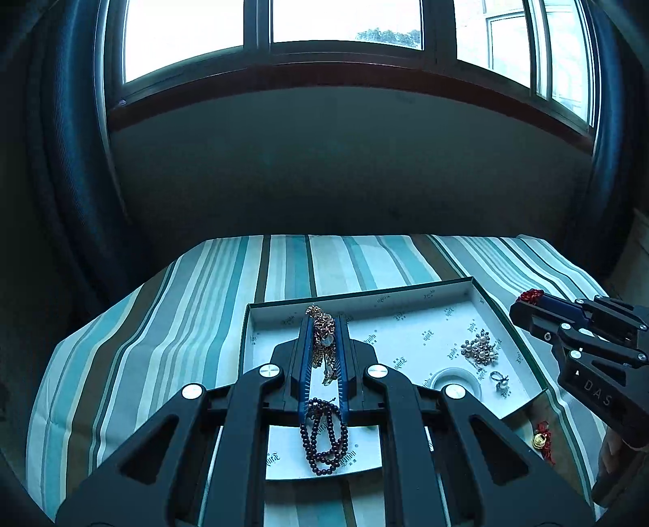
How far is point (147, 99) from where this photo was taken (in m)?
0.467

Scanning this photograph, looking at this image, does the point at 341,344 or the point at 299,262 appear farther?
the point at 299,262

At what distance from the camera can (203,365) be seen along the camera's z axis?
26.6 centimetres

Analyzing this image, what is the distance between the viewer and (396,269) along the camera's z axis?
416mm

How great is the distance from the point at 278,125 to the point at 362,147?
0.239 metres

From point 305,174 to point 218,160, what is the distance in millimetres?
257

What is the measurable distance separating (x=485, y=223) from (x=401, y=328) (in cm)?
74.5

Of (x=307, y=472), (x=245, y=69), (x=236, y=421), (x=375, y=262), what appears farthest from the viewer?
(x=245, y=69)

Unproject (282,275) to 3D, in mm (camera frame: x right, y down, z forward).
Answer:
(-73, 21, 431)

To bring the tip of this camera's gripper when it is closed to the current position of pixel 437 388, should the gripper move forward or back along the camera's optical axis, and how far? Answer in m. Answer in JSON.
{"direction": "forward", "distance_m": 0.104}

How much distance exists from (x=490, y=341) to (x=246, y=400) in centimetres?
33.8

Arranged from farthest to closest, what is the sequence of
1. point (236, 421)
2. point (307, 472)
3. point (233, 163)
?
point (233, 163) > point (307, 472) > point (236, 421)

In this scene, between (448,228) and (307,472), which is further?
(448,228)

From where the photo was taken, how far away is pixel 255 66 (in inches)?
18.86

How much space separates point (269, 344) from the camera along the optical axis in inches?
11.57

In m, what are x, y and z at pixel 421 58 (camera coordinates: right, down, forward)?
(0.311, -0.658, 0.553)

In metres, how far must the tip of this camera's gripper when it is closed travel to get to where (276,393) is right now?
0.061

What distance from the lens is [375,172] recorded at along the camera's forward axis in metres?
0.682

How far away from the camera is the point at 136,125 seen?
1.660 feet

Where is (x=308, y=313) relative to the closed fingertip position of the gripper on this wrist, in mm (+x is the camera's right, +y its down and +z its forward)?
(-8, -8, 2)

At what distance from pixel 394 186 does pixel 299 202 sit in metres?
0.290

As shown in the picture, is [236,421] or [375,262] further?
[375,262]

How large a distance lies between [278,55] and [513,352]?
0.829m

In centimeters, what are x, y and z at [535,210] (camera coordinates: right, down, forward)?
(90.7, -22.7, 77.3)

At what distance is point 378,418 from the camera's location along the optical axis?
2.58 inches

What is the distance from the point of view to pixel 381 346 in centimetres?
29.1

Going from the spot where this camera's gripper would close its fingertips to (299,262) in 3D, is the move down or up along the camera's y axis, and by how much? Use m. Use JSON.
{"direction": "up", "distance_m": 0.036}
